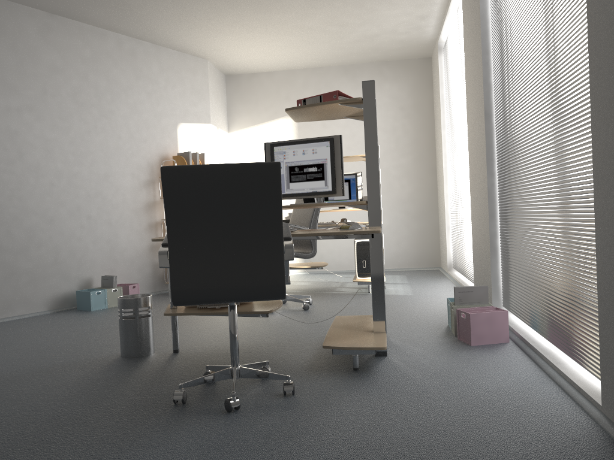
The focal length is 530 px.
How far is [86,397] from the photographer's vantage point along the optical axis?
2547mm

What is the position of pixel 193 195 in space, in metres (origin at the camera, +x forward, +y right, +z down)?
(2.18, -0.46, -0.14)

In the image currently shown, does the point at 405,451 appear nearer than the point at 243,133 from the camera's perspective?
Yes

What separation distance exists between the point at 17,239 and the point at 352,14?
161 inches

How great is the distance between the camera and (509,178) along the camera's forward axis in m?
3.55

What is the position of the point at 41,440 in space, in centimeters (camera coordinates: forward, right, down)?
(205, -102, 81)

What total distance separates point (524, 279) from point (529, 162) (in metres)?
0.73

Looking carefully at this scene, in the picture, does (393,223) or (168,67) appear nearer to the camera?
(168,67)

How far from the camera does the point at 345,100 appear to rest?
9.90ft

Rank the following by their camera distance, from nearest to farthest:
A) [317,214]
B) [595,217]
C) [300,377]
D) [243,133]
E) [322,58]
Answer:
[595,217] → [300,377] → [317,214] → [322,58] → [243,133]

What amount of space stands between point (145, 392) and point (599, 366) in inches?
80.1

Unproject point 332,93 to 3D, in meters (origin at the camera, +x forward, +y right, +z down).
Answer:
(3.12, 0.15, -0.80)

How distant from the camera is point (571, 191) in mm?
2400

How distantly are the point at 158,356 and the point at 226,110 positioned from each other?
17.3ft

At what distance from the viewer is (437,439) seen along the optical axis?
1.88 metres

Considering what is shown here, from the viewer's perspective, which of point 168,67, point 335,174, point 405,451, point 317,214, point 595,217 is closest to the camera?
point 405,451

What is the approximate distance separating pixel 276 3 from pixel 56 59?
7.53 feet

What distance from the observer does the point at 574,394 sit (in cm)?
220

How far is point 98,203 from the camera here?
571cm

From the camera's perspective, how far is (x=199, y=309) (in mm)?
3239

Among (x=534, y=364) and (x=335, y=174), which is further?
(x=335, y=174)

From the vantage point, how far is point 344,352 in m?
2.77

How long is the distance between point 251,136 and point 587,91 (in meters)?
6.08
